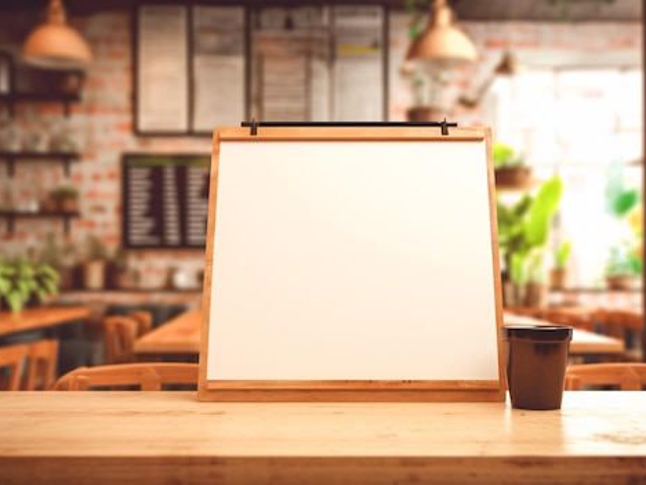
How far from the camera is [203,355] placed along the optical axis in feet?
3.44

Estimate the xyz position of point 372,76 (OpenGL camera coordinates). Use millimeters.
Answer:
(461, 1561, -6507)

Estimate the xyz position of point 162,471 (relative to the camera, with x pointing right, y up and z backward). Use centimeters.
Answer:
(-17, -24, -73)

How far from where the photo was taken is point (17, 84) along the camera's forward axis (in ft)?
20.5

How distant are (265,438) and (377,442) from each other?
0.43 ft

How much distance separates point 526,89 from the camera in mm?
7086

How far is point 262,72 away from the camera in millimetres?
6434

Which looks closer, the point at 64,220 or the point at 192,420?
the point at 192,420

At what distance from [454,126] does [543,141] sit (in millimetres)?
6270

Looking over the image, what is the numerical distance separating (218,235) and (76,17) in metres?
6.11

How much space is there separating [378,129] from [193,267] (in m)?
5.47

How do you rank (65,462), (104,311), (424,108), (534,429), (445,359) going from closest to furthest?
(65,462) < (534,429) < (445,359) < (424,108) < (104,311)

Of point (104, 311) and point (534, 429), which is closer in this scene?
point (534, 429)

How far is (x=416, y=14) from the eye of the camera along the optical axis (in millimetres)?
6398

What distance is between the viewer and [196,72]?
6395mm

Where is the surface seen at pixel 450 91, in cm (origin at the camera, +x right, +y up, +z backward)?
(123, 145, -670)

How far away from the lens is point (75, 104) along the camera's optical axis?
21.0ft

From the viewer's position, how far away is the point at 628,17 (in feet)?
21.9

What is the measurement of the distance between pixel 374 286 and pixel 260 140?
1.03 ft

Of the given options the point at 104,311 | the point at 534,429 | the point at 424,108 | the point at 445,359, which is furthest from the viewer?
the point at 104,311

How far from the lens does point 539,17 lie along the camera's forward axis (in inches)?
263

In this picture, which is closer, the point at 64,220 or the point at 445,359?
the point at 445,359

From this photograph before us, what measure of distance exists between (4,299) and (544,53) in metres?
5.33
